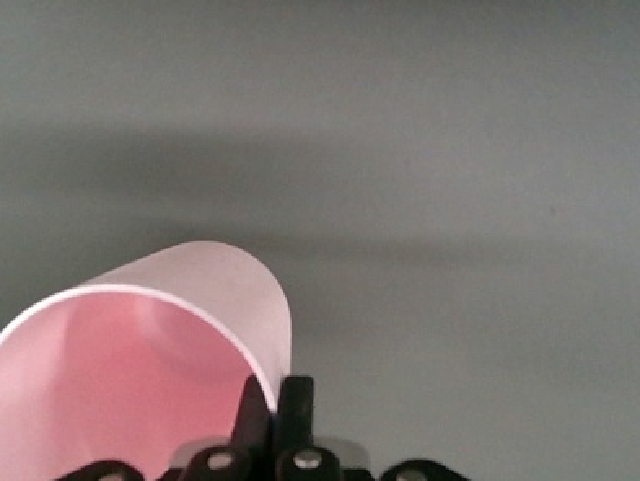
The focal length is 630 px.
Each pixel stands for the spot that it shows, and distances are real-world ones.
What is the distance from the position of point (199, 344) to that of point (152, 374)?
2.1 cm

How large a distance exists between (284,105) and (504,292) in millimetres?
152

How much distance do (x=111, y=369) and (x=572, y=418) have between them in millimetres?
267

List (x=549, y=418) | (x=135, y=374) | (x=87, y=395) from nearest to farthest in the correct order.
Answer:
(x=87, y=395)
(x=135, y=374)
(x=549, y=418)

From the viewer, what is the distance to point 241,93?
1.017 feet

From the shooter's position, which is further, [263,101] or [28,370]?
[263,101]

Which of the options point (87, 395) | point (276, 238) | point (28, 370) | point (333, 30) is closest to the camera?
point (28, 370)

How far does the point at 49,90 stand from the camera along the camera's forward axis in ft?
1.018

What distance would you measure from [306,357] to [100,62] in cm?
18.9

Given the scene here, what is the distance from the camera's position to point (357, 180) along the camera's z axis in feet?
1.056

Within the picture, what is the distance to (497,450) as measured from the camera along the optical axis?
0.367 metres

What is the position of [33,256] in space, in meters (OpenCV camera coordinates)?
(-0.154, 0.009, 0.336)

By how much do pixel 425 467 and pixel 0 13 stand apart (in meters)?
0.297

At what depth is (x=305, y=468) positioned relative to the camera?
11.9cm

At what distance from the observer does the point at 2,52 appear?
30.5 centimetres

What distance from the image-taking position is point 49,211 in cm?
32.8

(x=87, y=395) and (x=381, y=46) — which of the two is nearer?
(x=87, y=395)

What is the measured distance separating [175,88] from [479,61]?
0.151 m

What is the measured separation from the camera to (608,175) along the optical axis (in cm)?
32.0

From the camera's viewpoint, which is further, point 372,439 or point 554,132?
point 372,439

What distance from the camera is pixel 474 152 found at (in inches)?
12.49

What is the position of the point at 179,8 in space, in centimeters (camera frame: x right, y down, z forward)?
(-6.8, -11.3, 29.9)

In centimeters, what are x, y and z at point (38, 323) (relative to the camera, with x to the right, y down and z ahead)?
(-7.0, 2.1, 15.6)
